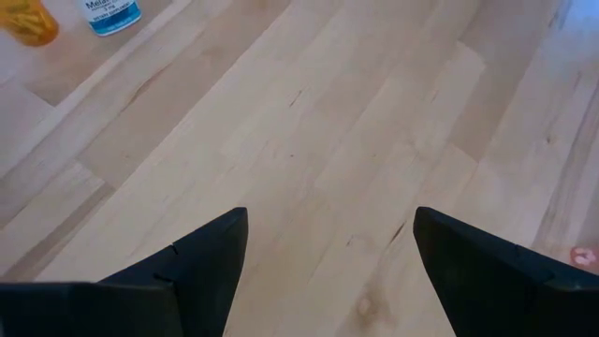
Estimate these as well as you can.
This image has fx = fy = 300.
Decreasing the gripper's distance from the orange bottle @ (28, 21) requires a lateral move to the left.
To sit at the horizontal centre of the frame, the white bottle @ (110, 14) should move right.
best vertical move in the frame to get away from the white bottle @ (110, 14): down
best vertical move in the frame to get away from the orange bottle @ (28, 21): down
